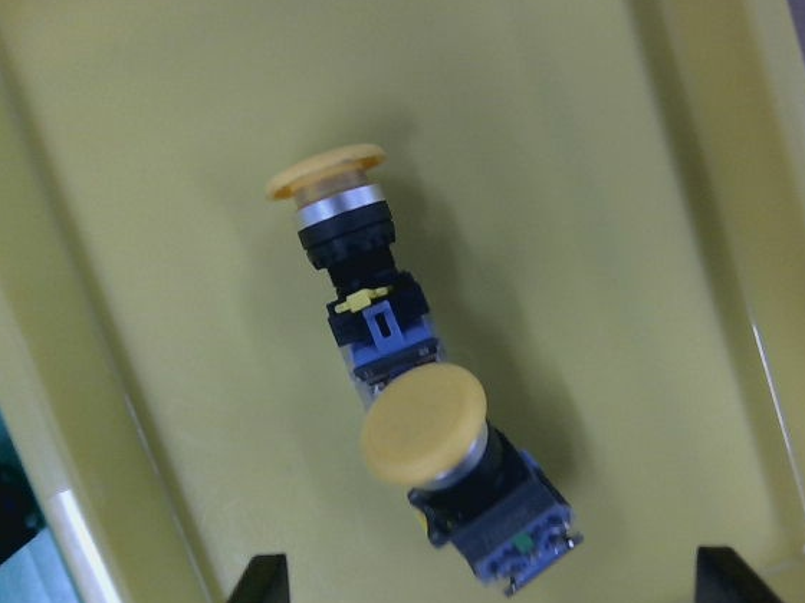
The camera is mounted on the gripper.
Is the yellow button at (424, 424) too wide for fingers limited to a 6.9 centimeters opening?
A: Yes B: No
B
Going by the photo, to move the yellow tray at (605, 177) to where the yellow button at (424, 424) is, would you go right or left?
A: right B: left
B
Image question: is the yellow button at (424, 424) up or down from the yellow tray at (605, 177)?
A: down B: up
A
